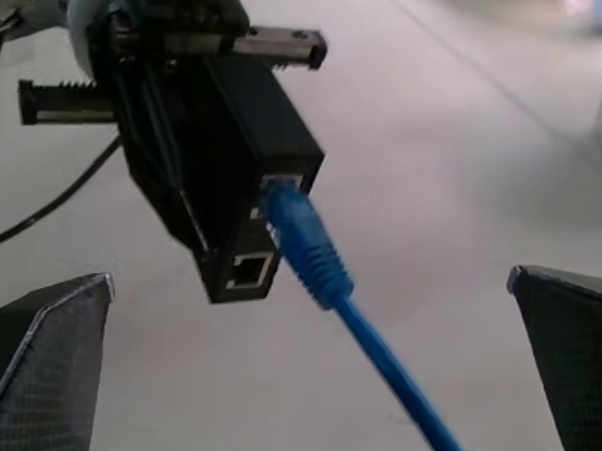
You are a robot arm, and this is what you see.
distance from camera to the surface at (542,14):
19.7 in
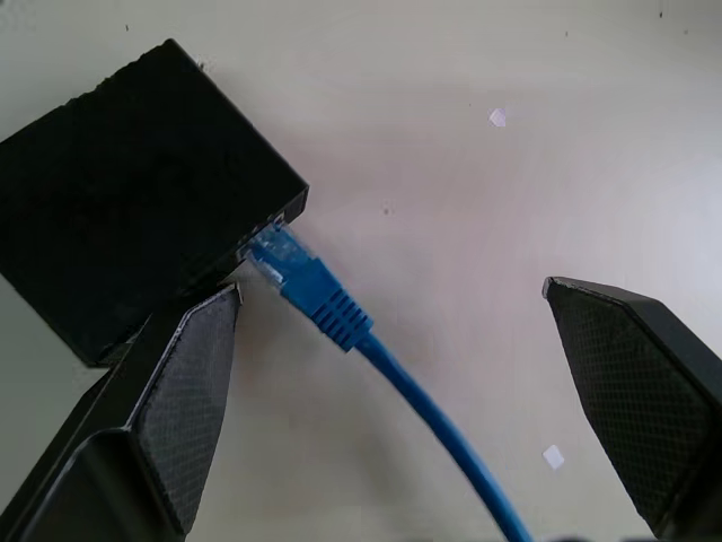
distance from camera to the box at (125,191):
3.6 in
